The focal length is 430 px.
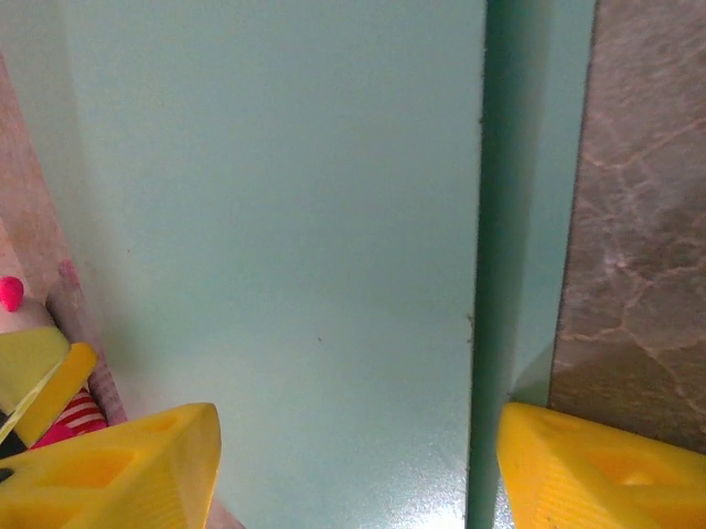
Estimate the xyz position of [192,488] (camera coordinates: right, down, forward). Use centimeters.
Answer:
(-3.1, 4.2, 7.9)

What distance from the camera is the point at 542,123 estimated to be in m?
0.067

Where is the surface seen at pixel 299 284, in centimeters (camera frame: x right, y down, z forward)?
(-1.6, 0.7, 11.9)

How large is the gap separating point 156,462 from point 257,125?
0.255ft

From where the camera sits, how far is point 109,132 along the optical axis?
6.42 inches

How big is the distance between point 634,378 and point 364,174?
0.062m

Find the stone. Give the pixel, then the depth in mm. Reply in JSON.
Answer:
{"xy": [640, 165], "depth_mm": 61}

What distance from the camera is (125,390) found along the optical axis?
0.269 meters

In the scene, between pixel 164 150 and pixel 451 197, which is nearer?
pixel 451 197

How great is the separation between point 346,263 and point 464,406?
0.042 meters

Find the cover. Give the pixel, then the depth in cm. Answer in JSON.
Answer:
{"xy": [277, 220], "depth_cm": 11.6}

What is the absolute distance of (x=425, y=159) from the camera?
81 mm

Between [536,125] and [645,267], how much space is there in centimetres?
2.8

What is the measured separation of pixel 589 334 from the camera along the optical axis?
7.5 centimetres

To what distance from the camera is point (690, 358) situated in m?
0.066

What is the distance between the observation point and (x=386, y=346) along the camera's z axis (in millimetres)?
105

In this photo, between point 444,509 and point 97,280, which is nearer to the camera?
point 444,509

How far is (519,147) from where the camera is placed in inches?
2.78

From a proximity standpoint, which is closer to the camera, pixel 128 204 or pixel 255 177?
pixel 255 177
